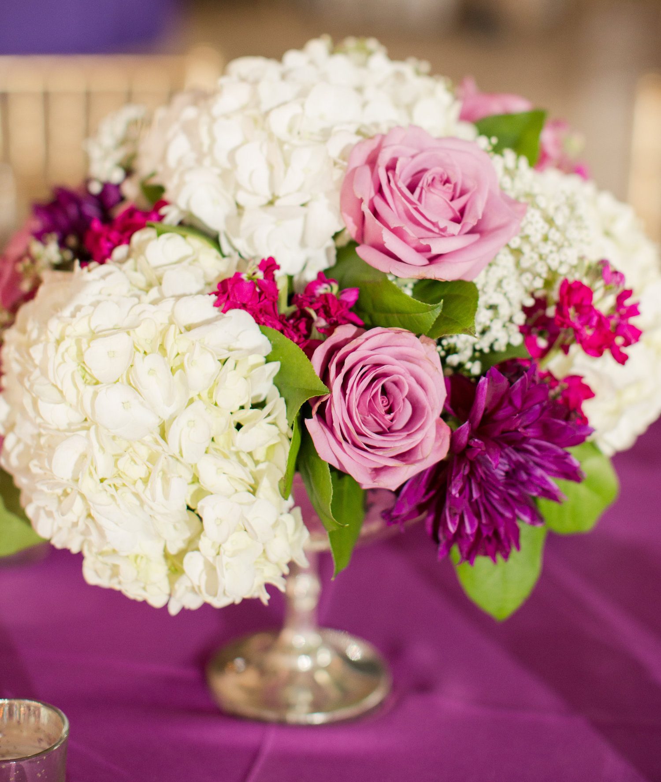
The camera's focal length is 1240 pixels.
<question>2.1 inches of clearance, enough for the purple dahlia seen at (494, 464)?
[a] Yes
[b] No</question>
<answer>b</answer>
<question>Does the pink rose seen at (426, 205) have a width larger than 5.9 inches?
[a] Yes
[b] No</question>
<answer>b</answer>
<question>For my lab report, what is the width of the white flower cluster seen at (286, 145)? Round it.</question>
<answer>6 inches</answer>
